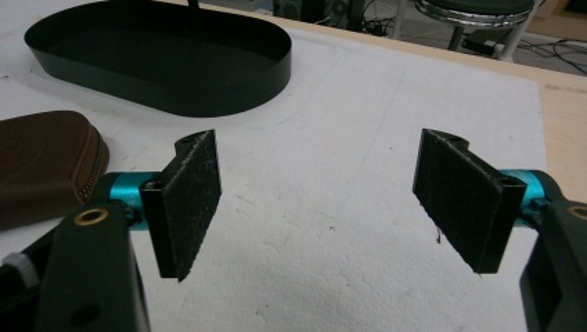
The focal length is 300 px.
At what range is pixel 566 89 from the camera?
0.310m

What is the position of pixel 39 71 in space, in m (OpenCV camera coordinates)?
(-0.270, -0.101, 0.318)

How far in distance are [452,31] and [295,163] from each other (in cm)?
218.2

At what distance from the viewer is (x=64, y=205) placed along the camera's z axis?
17.8 centimetres

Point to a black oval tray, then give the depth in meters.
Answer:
(159, 58), 0.336 meters

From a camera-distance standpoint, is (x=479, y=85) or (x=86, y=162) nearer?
(x=86, y=162)

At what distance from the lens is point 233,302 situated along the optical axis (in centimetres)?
15.2

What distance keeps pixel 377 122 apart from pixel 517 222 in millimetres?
183

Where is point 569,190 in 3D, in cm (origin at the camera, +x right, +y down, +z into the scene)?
(18.9, 1.7, 20.5)

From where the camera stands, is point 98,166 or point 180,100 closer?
point 98,166

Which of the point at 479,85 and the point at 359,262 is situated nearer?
the point at 359,262

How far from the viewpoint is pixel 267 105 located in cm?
27.1

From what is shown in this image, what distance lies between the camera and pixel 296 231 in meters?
0.181

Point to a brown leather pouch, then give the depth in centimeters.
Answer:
(42, 162), 18.3 centimeters

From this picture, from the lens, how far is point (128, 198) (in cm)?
8.1

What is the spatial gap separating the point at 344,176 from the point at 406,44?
25.2 centimetres

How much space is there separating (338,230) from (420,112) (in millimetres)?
146

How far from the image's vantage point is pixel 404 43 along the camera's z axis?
0.378 m

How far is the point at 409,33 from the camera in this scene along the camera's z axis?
6.262ft
